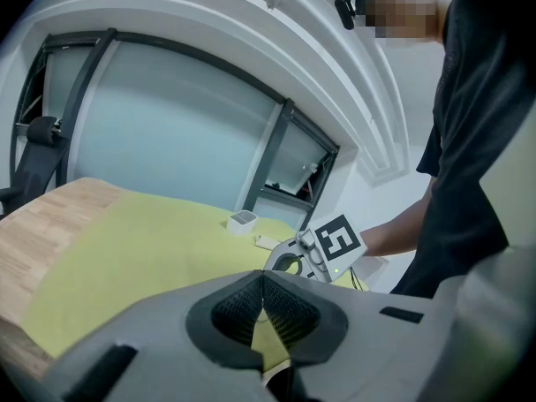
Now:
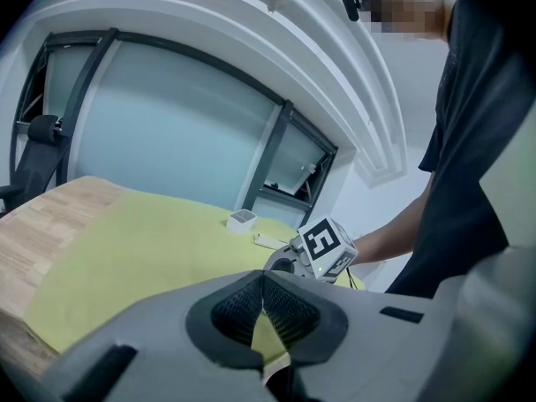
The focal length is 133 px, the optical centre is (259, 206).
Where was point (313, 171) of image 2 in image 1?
[314, 171]
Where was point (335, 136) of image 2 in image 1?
[337, 135]
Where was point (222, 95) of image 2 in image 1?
[222, 95]
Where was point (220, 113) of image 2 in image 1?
[220, 112]
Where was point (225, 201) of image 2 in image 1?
[225, 201]
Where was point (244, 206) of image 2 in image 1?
[244, 207]
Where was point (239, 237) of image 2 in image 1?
[240, 238]
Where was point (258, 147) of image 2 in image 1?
[258, 146]
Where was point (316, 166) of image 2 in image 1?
[318, 165]
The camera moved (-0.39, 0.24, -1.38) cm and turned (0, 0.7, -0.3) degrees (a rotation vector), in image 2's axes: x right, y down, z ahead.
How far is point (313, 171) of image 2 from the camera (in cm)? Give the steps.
Same point in image 1: (314, 171)
Lens distortion: small
With the camera's turn undone = (314, 171) rotated by (0, -0.7, 0.3) degrees = (312, 171)
Shift in x = 312 - 313 = -1 px, too small to triangulate
Depth ≈ 168.9 cm
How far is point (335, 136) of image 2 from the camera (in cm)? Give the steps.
Same point in image 1: (337, 135)
Lens distortion: too large to triangulate
Depth ≈ 126.1 cm
